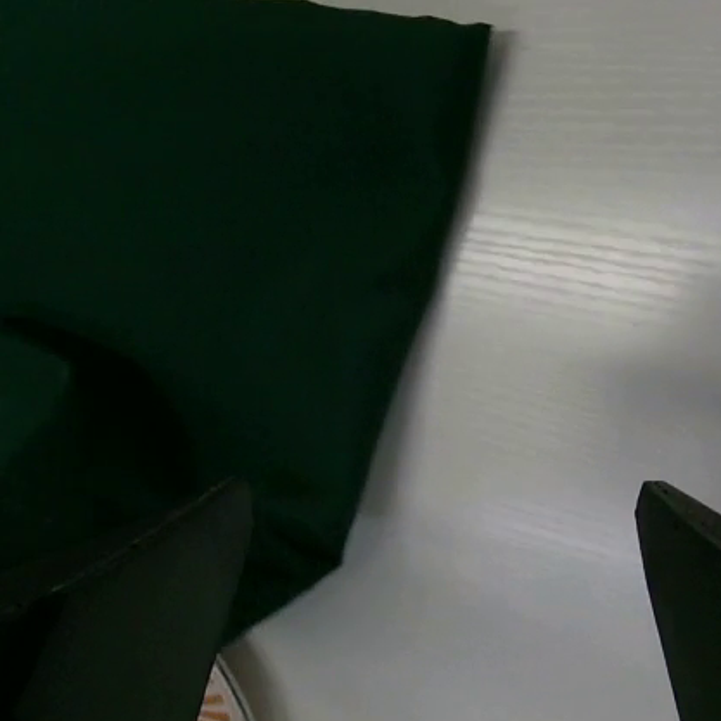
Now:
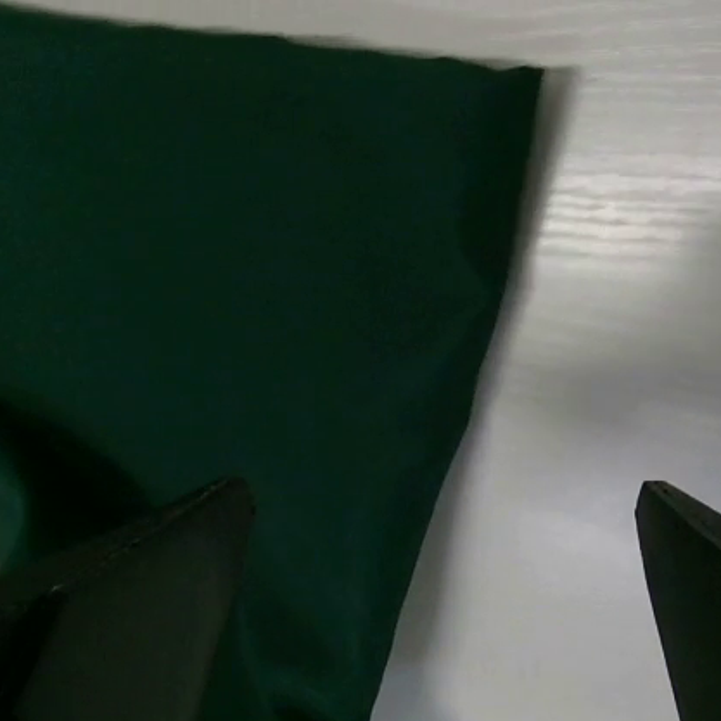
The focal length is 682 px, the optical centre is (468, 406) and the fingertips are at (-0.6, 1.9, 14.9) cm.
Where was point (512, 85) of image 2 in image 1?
[471, 36]
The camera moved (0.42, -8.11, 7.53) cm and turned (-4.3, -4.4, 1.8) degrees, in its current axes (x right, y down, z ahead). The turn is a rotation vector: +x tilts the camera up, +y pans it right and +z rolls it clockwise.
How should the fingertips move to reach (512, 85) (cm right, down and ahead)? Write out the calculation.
In image 1: (471, 36)
Lens distortion: small
Without the rotation = (471, 36) rotated by (4.3, 4.4, -1.8) degrees = (512, -35)
Disparity in y = -35 - 85 = -120 px
Pixels from centre = -35 - 406 = -441 px
Depth = (focal length * move down - pixels from centre * move ahead) / disparity = (682 * (-8.11) - (-441) * 7.53) / (-120) = (-5531.02 - (-3320.73)) / (-120) = -2210.29 / (-120) = 18.4 cm
Right of the camera = (x - centre x) * depth / focal length = (512 - 468) * 18.4 / 682 = 1.2 cm
Down from the camera = (y - centre y) * depth / focal length = (85 - 406) * 18.4 / 682 = -8.7 cm
From the fingertips = (right, down, depth) - fingertips = (1.2, -8.7, 18.4) - (-0.6, 1.9, 14.9) = (1.8, -10.6, 3.5) cm
If I closed now, would that point be between the fingertips? no
